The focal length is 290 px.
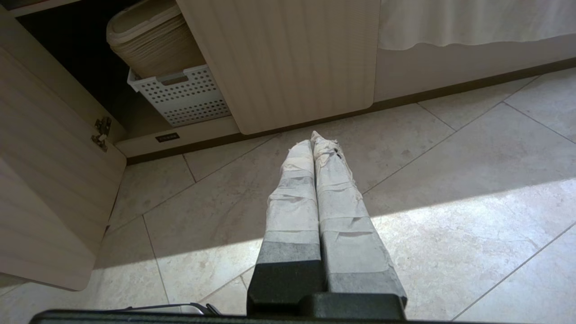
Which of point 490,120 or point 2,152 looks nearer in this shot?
point 2,152

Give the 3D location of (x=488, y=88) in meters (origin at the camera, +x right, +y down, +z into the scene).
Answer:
(0.629, -0.233, 0.908)

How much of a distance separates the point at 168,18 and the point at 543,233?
1.02 metres

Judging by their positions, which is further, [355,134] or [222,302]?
[355,134]

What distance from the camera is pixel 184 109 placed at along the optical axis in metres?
0.90

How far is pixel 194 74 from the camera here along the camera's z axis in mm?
793

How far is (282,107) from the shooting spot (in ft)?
2.76

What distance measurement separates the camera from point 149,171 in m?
0.98

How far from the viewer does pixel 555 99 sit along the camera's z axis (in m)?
0.84

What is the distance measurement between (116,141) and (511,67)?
1.23m

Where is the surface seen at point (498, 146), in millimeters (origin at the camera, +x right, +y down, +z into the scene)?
(574, -41, 789)

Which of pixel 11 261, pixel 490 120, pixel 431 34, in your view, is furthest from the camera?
pixel 490 120

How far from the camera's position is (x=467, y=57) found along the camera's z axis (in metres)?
0.80

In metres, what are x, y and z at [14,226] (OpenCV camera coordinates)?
(-0.573, 0.134, 0.593)

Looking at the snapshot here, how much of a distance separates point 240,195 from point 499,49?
0.83 metres

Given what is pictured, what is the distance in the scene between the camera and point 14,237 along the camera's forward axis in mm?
591

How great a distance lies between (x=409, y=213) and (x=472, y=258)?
164mm

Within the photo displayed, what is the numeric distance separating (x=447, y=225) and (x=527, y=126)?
15.81 inches

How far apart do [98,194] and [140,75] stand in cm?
35.7

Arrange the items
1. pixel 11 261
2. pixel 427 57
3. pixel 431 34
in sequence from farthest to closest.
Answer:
pixel 427 57 → pixel 431 34 → pixel 11 261

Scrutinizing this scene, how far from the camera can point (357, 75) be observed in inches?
30.66

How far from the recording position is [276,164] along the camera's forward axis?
89.7 cm

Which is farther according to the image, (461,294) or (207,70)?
(207,70)
